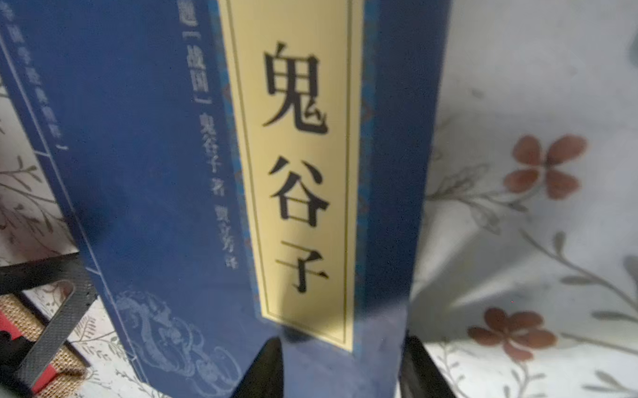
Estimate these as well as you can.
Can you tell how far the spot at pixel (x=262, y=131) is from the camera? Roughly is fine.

I'd estimate 71 millimeters.

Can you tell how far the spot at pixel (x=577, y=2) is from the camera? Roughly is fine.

I'd estimate 49 millimeters.

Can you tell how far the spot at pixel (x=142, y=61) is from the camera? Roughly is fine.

I'd estimate 77 millimeters.

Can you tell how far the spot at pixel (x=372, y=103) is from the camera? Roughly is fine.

I'd estimate 58 millimeters.

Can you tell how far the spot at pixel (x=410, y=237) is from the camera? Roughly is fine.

I'd estimate 69 millimeters.

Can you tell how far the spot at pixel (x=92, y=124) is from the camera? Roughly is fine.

I'd estimate 95 millimeters.

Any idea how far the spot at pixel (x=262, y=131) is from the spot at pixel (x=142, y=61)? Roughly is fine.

The distance is about 34 millimeters.

